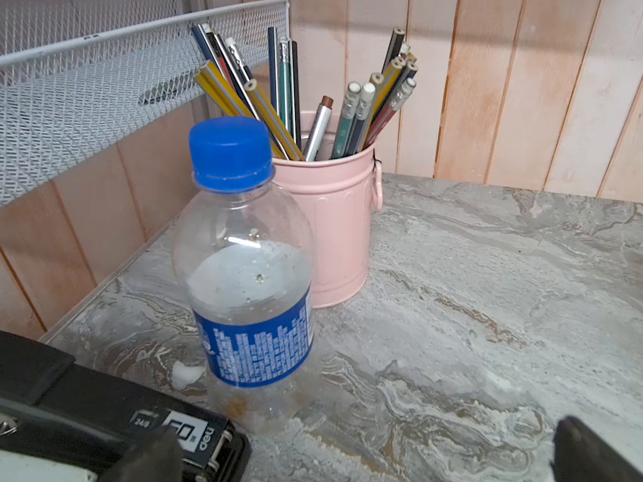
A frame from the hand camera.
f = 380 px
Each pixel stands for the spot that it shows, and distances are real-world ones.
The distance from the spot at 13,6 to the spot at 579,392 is 443 millimetres.
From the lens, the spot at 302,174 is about 235 millimetres away.
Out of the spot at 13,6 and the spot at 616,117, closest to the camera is the spot at 13,6.
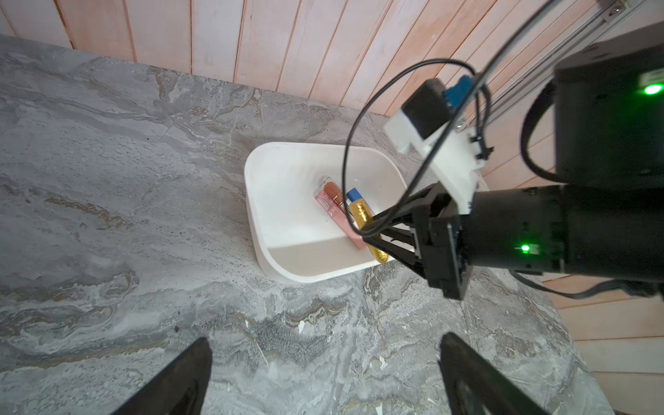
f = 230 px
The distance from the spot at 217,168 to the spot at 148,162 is 73 millimetres.
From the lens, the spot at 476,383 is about 71 millimetres away.
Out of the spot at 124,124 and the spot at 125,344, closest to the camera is the spot at 125,344.
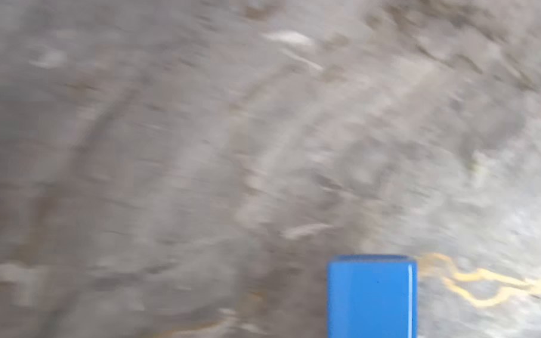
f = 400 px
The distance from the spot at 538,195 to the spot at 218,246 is 100 millimetres.
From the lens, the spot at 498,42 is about 119 millimetres away.
